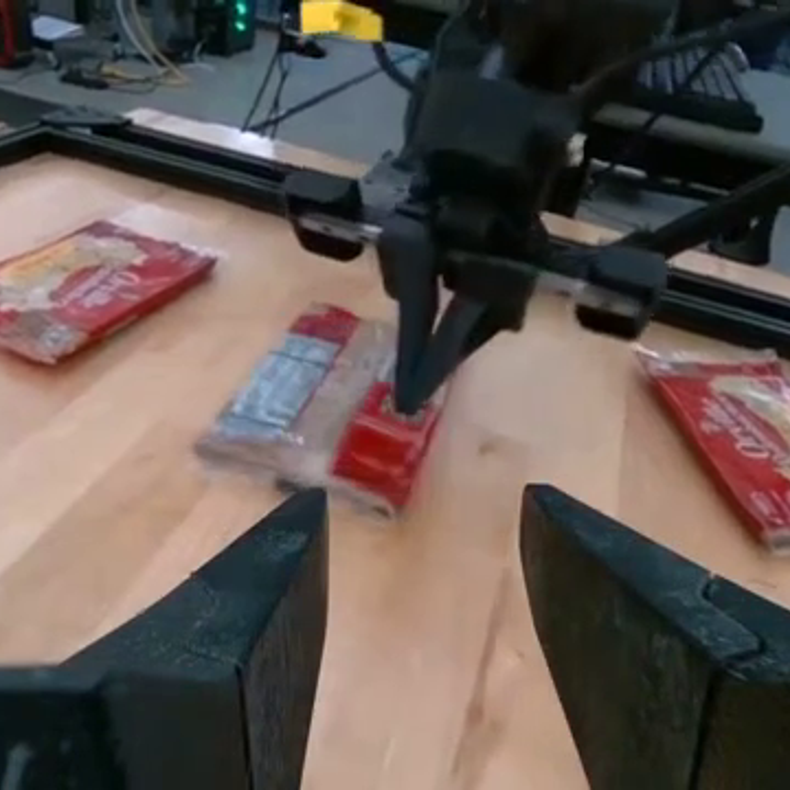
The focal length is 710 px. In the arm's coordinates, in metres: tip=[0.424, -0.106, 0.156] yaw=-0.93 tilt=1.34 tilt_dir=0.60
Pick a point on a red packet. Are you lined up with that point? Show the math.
Red packet: at (55, 297)
Spot straight below the gripper: below the picture
Offset right in the picture: about -0.171 m
Offset up in the picture: about 0.306 m
Picture right, in the arm's axes = (cos(yaw), sin(yaw)) = (cos(-0.93), sin(-0.93)) = (0.598, -0.802)
Picture up, in the arm's axes = (-sin(yaw), cos(yaw)) = (0.802, 0.598)
Move = offset right * picture right + offset up * picture up = -0.171 * (0.598, -0.802) + 0.306 * (0.802, 0.598) = (0.143, 0.320) m
New position = tip + move = (0.424, -0.106) + (0.143, 0.320) = (0.567, 0.214) m
Length of the move = sqrt(0.143^2 + 0.320^2) = 0.350 m
Lined up (within 0.02 m)? 0.350 >= 0.02, so no
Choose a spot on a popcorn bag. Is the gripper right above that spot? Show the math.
Popcorn bag: at (308, 429)
Spot straight below the gripper: below the picture
Offset right in the picture: about -0.013 m
Offset up in the picture: about 0.210 m
Picture right, in the arm's axes = (cos(yaw), sin(yaw)) = (cos(-0.93), sin(-0.93)) = (0.598, -0.802)
Picture up, in the arm's axes = (-sin(yaw), cos(yaw)) = (0.802, 0.598)
Move = offset right * picture right + offset up * picture up = -0.013 * (0.598, -0.802) + 0.210 * (0.802, 0.598) = (0.161, 0.136) m
New position = tip + move = (0.424, -0.106) + (0.161, 0.136) = (0.585, 0.030) m
Length of the move = sqrt(0.161^2 + 0.136^2) = 0.211 m
Lined up (within 0.02 m)? 0.211 >= 0.02, so no
